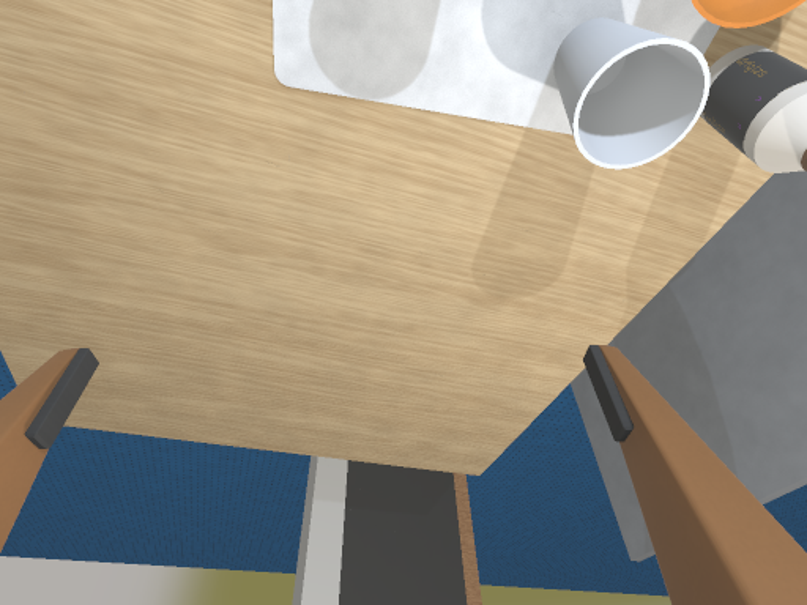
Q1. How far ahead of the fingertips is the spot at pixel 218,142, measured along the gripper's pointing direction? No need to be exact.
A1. about 0.31 m

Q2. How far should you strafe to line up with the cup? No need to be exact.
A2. 0.19 m right

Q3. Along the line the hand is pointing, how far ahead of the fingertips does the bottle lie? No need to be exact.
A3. about 0.24 m

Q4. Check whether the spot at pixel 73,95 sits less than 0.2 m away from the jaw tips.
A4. no

